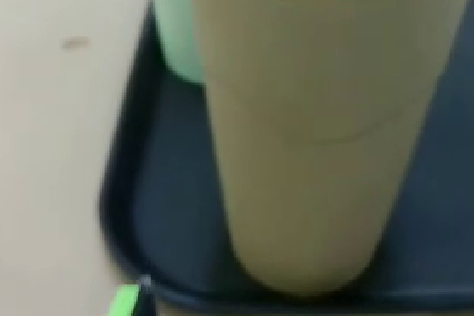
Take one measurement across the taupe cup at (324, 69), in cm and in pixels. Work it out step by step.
Actual size ≈ 7.2 cm
Edge pixels: (205, 87), (451, 50)
Apparent size = √((451 − 205)² + (87 − 50)²) = 249 px
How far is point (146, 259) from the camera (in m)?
0.26
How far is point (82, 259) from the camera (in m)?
0.26
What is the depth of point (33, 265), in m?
0.25
